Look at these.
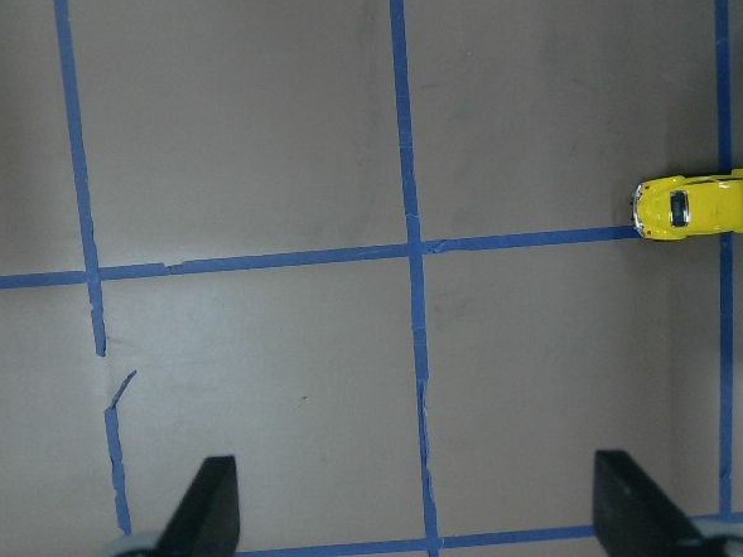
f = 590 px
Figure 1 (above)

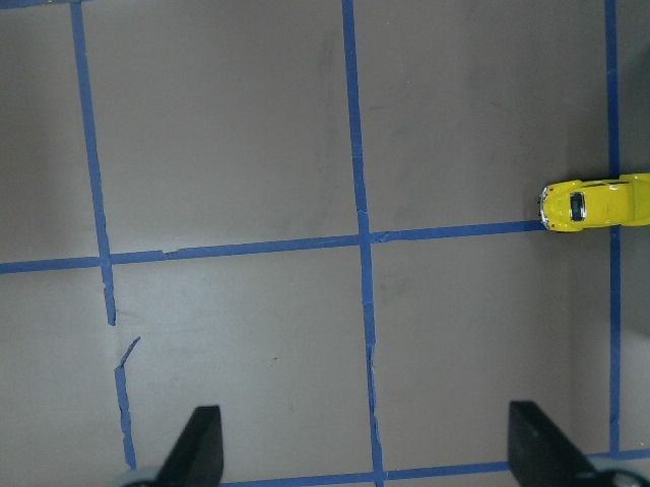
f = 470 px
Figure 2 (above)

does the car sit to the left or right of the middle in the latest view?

right

